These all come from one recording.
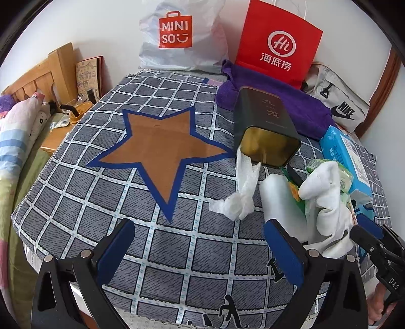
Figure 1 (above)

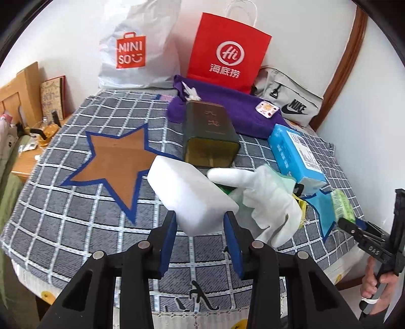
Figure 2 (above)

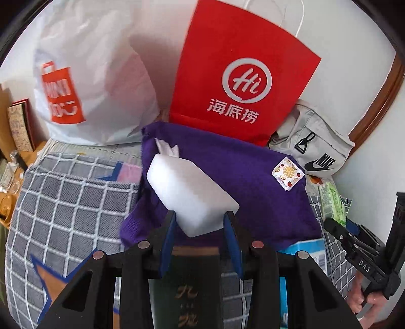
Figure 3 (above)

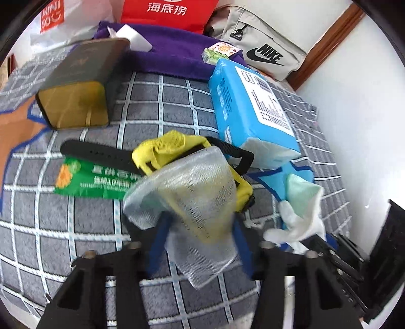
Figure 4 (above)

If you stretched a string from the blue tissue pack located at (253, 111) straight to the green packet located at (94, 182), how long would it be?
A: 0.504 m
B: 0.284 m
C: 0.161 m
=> C
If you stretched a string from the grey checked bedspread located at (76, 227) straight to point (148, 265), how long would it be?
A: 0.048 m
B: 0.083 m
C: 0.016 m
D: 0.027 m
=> B
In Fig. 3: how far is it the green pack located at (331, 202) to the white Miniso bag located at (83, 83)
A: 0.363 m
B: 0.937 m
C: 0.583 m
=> A
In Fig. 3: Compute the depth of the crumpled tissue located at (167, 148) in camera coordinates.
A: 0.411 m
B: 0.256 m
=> B
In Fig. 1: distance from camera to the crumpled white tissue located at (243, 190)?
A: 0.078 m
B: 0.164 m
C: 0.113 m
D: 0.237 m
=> B
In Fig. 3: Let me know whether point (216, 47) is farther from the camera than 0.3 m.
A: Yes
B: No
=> B
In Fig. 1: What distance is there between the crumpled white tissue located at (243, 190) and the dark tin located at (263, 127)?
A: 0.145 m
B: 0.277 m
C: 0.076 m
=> C
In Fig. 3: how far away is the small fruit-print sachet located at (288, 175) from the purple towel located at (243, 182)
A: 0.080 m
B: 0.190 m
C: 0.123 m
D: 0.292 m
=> C
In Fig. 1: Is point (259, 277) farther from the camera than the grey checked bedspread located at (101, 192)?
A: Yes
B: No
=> B
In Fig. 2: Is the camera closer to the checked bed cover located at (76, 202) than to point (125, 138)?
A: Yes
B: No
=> A
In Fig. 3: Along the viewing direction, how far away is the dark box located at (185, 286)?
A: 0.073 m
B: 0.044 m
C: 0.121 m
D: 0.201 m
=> C
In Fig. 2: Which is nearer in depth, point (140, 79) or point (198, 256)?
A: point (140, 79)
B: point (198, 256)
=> B
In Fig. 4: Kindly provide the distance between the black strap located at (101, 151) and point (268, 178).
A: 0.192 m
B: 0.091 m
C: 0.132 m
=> A
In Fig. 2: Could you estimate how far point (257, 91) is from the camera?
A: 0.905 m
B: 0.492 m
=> B
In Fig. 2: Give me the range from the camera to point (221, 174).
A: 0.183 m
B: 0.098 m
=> A
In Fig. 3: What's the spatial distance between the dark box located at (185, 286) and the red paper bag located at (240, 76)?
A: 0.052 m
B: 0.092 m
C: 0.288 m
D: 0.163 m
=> C
